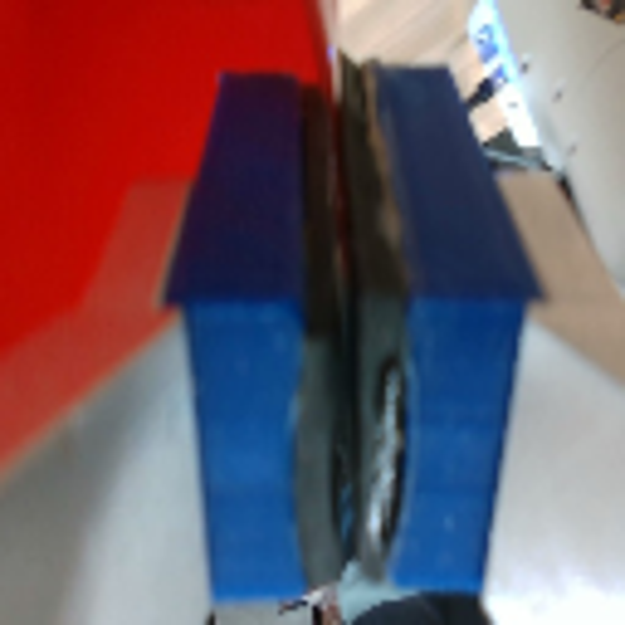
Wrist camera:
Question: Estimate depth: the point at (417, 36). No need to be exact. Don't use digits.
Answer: twenty-two inches

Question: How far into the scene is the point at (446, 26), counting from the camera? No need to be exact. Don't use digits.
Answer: twenty-two inches

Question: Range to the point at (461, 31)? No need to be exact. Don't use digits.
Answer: twenty-two inches

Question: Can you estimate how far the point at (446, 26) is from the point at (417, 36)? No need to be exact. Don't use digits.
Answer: one inch

